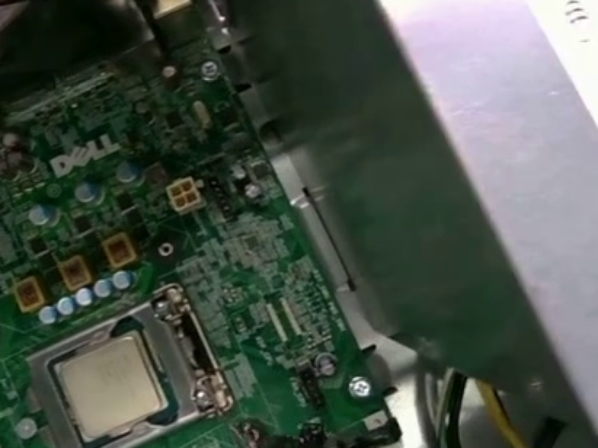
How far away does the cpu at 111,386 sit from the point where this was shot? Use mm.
About 206 mm.
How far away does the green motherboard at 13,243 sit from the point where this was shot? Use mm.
About 218 mm.
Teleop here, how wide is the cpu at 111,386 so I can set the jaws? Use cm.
Somewhere near 3.2 cm.
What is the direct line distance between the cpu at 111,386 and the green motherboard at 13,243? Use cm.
Looks like 6.5 cm.
